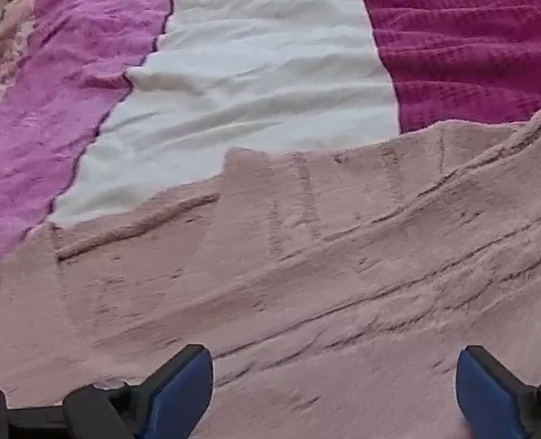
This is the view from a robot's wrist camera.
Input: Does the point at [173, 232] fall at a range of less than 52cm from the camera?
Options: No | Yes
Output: Yes
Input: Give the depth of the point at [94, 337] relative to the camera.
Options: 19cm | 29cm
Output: 29cm
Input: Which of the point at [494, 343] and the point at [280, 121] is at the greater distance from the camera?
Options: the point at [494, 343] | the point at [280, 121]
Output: the point at [280, 121]
